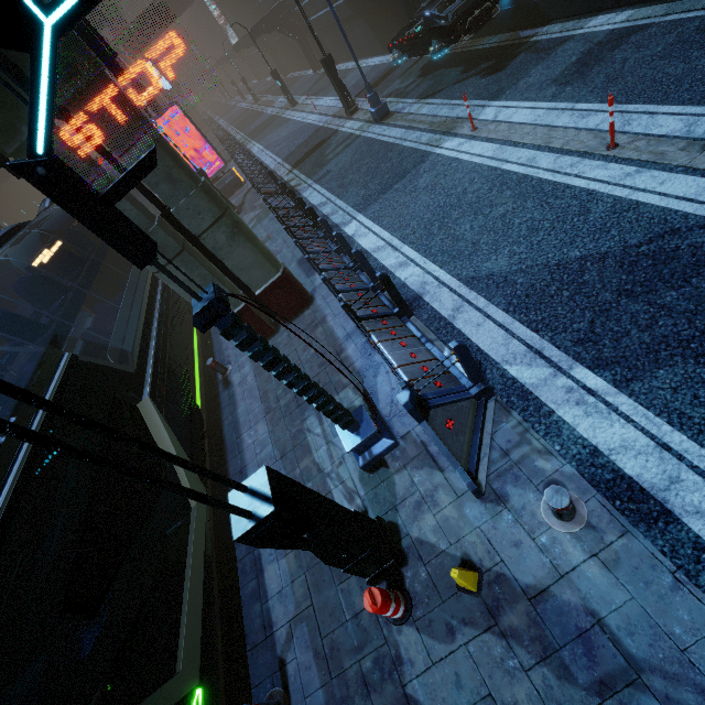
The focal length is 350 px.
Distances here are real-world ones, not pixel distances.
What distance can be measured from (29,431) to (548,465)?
16.0 ft

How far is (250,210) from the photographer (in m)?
17.0

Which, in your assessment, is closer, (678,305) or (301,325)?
(678,305)

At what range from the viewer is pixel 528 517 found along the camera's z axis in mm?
4109

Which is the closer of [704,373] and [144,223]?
[704,373]

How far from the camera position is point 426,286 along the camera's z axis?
7.29 m

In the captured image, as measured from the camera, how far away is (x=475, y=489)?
4.30 m

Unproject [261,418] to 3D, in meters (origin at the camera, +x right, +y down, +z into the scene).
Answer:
(-1.98, 1.43, 7.70)

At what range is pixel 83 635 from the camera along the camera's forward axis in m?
3.65

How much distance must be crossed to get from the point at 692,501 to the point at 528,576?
1.77m

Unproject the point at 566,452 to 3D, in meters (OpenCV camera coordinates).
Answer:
(2.60, 1.21, 4.28)

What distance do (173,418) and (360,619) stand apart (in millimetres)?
5206

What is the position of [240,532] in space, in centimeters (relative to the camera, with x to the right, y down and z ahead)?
(-94, 152, 297)

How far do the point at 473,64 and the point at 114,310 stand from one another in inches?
577

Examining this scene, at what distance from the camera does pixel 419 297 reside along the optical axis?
7.22 m

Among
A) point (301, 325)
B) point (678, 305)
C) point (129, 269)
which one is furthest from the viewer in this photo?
point (129, 269)

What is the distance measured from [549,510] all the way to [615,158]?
21.6ft

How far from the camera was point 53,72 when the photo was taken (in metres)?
2.28

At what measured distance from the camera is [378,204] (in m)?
10.5

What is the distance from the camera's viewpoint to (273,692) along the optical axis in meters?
4.46

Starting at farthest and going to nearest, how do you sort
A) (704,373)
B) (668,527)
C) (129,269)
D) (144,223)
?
(129,269), (144,223), (704,373), (668,527)

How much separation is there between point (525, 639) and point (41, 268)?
1011 centimetres

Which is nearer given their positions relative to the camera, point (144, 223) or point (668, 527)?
point (668, 527)
